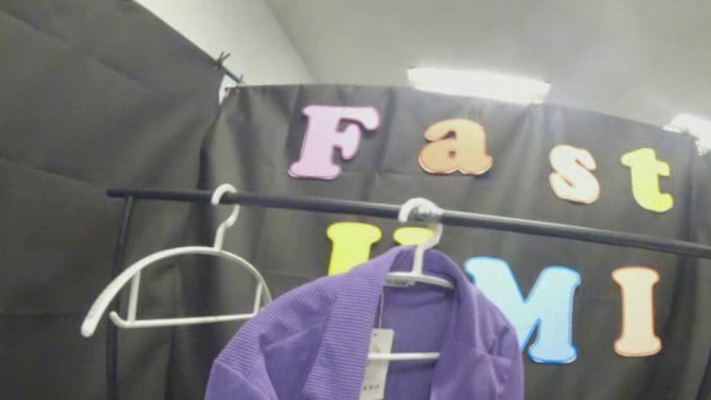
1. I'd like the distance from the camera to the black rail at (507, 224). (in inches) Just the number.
17
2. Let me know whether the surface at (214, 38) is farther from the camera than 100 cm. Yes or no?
yes
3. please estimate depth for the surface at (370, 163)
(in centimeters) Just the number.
124
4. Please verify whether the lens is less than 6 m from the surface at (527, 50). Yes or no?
yes
